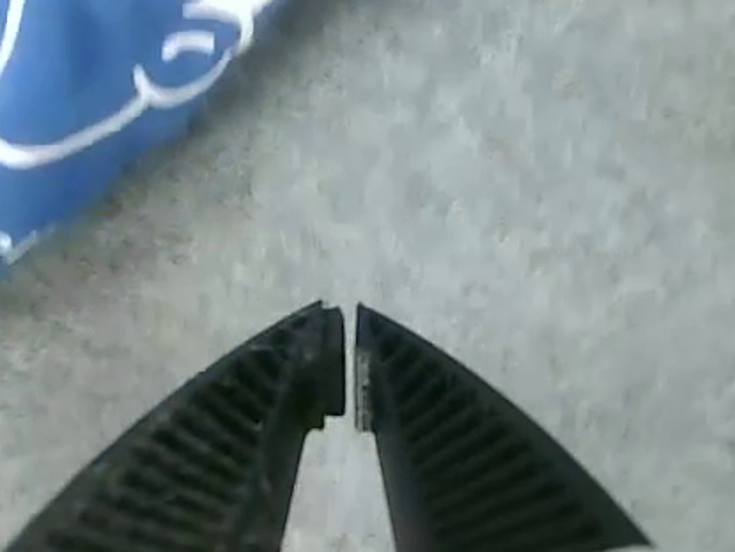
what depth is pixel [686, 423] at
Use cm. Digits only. 25.3
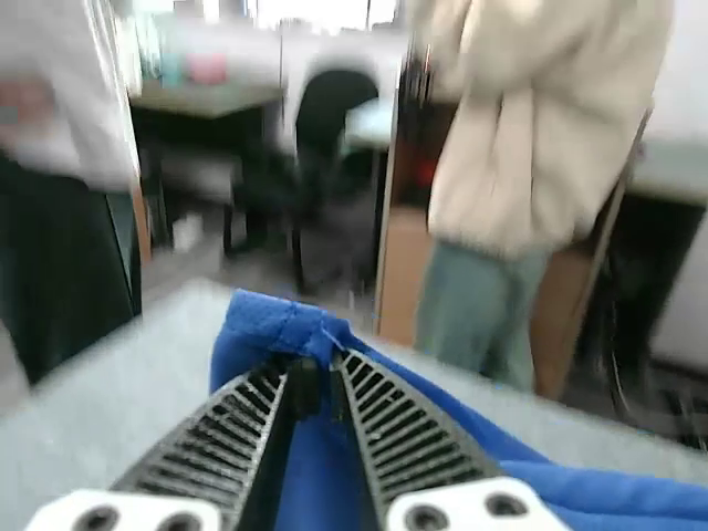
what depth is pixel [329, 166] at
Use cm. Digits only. 231.3
